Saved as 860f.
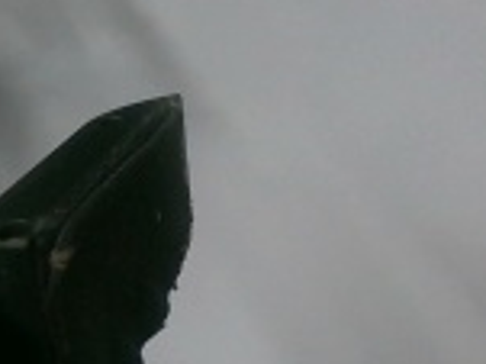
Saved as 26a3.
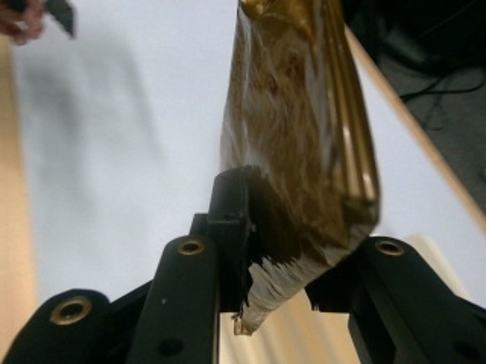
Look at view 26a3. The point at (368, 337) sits 2.8 inches from the camera.
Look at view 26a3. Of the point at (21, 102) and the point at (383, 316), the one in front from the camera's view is the point at (383, 316).
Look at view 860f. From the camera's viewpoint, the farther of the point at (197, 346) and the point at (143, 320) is the point at (197, 346).
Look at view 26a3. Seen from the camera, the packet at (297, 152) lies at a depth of 2.4 inches.
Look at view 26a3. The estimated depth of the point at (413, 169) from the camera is 17.7 inches.
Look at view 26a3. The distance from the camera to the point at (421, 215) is 16.3 inches.
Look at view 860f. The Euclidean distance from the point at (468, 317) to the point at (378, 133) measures 4.2 inches.
